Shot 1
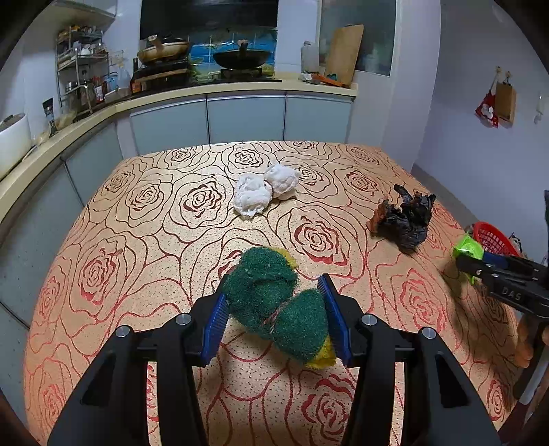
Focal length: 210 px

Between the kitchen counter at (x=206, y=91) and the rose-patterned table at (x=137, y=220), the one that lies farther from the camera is the kitchen counter.
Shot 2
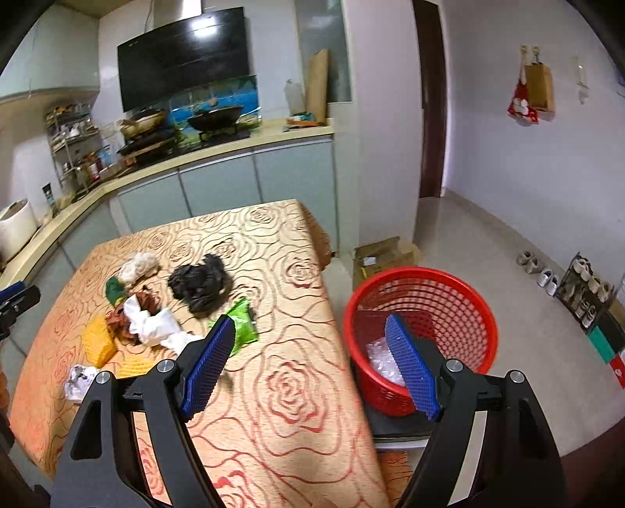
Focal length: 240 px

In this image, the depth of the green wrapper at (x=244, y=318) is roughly 261 millimeters.
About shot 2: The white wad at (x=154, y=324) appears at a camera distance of 241 millimeters.
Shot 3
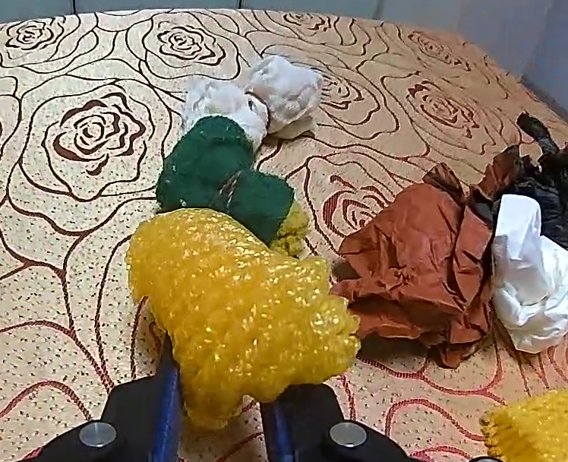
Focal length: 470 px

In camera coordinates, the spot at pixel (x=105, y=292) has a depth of 180 millimeters.
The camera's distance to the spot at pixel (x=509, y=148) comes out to 234 millimeters.
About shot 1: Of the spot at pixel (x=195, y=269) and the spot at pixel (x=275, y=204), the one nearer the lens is the spot at pixel (x=195, y=269).
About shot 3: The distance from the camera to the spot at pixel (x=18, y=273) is 177 millimeters.
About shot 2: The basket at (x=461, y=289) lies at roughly 302 millimeters from the camera.
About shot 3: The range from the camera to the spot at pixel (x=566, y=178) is 224 millimeters.
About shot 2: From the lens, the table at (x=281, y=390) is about 210 millimeters away.
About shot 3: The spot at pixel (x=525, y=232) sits 167 millimeters from the camera.
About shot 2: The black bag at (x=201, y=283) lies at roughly 281 millimeters from the camera.
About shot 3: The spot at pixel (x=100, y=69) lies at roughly 309 millimeters from the camera.
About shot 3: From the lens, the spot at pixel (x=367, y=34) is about 441 millimeters away.
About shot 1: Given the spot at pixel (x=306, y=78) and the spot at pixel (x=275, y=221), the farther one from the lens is the spot at pixel (x=306, y=78).
